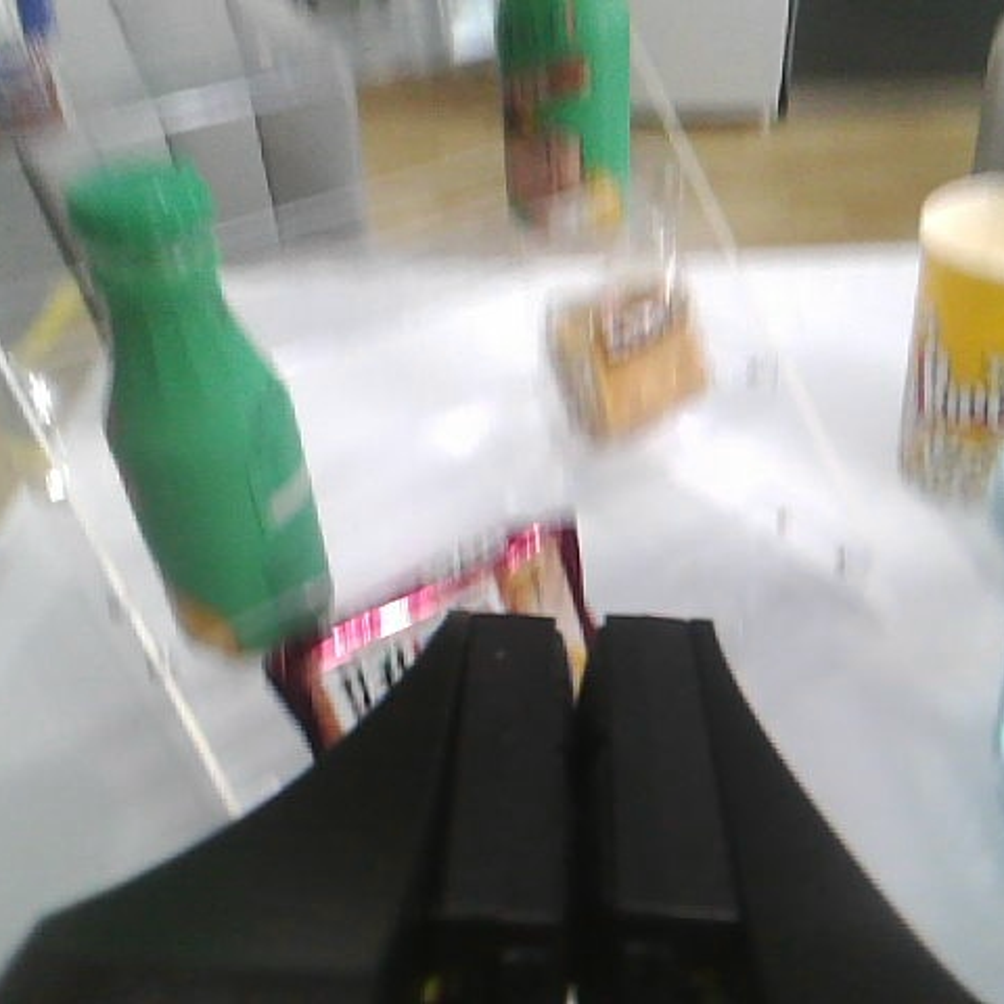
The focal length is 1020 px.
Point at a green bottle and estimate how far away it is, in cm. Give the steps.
Location: (199, 419)
Edge pixels: (107, 169), (279, 640)
Apparent span = sqrt((279 - 107)**2 + (640 - 169)**2) = 501 px
Actual span ~ 18.8 cm
Depth = focal length * actual span / apparent span = 1020 * 18.8 / 501 = 38.3 cm
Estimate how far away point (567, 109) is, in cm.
47.7
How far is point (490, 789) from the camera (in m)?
0.084
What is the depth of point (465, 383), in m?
0.770
